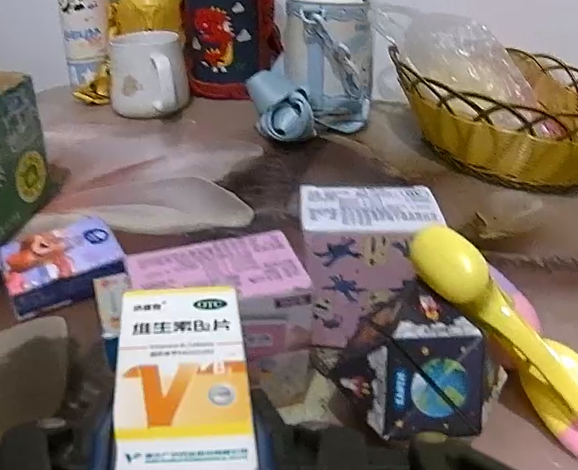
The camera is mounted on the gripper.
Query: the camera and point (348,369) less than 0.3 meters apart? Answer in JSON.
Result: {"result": true}
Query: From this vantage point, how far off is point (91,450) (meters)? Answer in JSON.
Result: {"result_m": 0.092}
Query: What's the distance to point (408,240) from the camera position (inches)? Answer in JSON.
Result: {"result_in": 9.7}
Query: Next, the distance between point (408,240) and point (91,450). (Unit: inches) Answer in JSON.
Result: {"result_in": 7.2}
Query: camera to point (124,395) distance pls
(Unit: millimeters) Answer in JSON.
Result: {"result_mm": 114}
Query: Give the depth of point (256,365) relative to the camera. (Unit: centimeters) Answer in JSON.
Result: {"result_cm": 22.1}
